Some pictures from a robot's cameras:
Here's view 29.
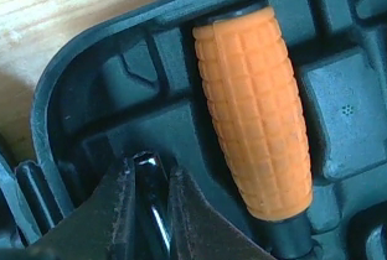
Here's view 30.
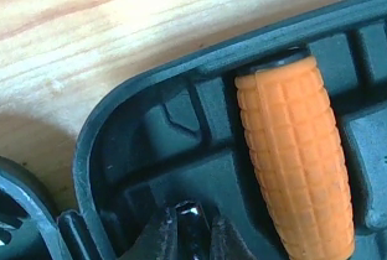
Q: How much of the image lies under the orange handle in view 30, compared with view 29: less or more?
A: less
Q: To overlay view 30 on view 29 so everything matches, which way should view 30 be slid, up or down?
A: up
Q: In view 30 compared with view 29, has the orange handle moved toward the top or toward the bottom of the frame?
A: toward the bottom
